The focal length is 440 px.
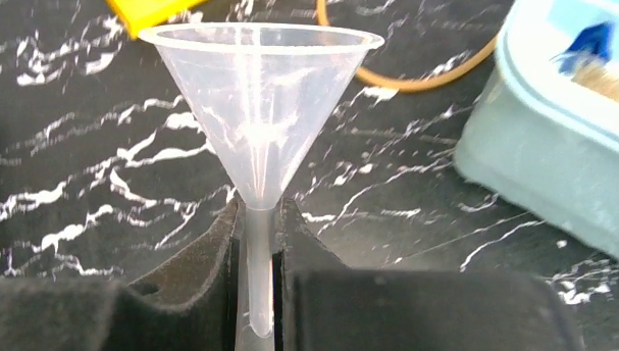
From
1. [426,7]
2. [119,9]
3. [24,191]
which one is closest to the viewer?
[24,191]

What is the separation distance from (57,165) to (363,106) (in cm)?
23.7

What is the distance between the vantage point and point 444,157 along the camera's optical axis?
13.44 inches

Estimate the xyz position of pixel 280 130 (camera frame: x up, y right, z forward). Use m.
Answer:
(0.012, -0.007, 0.113)

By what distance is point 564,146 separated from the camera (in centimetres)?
23.8

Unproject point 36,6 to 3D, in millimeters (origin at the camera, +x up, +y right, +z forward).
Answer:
(148, -240, 366)

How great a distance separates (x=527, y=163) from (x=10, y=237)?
0.345 meters

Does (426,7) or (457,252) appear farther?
(426,7)

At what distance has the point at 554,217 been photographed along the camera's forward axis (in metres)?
0.314

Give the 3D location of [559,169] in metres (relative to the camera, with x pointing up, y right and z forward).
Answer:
(0.004, 0.142, 0.260)

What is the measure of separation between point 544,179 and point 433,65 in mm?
136

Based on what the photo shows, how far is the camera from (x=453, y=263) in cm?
31.3

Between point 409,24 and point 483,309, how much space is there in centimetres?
38.4

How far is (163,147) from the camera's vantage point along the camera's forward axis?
1.077ft

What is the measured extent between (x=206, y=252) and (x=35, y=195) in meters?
0.278

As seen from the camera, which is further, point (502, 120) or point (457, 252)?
point (457, 252)

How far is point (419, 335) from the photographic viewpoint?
0.032 metres

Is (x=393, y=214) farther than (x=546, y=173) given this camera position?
Yes

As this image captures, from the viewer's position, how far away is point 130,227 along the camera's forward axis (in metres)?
0.306

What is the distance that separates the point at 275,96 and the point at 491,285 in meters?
0.080

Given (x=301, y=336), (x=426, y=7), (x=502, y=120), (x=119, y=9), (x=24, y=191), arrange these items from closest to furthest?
(x=301, y=336) < (x=502, y=120) < (x=24, y=191) < (x=119, y=9) < (x=426, y=7)

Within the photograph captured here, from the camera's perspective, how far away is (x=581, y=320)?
30.6 centimetres

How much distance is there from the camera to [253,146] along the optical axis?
0.377 ft
